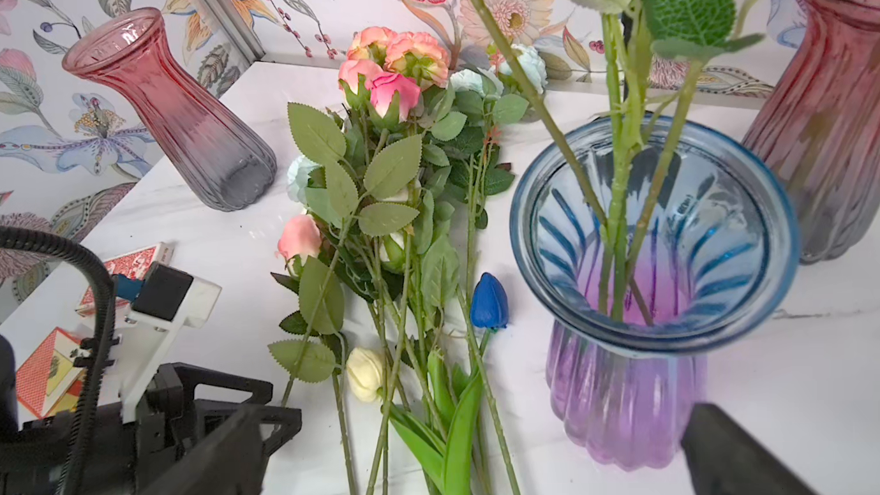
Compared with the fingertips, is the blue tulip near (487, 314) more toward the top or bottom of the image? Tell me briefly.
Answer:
The blue tulip near (487, 314) is closer to the top edge than the fingertips.
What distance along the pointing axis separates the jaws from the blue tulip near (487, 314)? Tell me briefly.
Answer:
Approximately 0.215 metres.
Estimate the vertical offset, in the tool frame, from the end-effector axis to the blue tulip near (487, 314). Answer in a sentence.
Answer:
Move 0.153 metres down.
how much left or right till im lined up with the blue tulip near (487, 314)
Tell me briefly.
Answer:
0.011 metres to the right.
